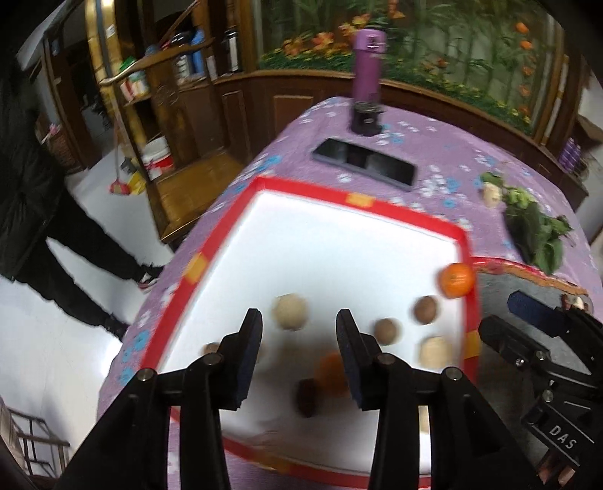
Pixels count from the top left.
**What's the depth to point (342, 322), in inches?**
4.0 in

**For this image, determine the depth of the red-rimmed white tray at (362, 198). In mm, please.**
238 mm

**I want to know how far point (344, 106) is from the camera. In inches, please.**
18.7 in

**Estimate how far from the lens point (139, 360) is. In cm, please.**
15.4 cm

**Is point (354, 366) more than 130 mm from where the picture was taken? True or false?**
false

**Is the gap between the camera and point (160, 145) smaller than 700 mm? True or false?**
false

